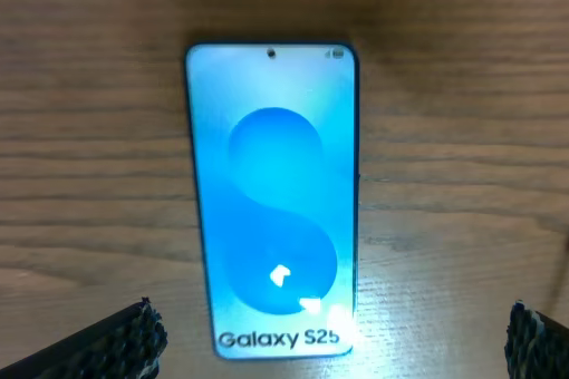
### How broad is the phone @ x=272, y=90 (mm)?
roughly 72 millimetres

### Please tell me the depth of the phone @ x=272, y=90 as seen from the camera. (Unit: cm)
roughly 15.6 centimetres

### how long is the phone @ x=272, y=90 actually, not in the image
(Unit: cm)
roughly 15.3 centimetres

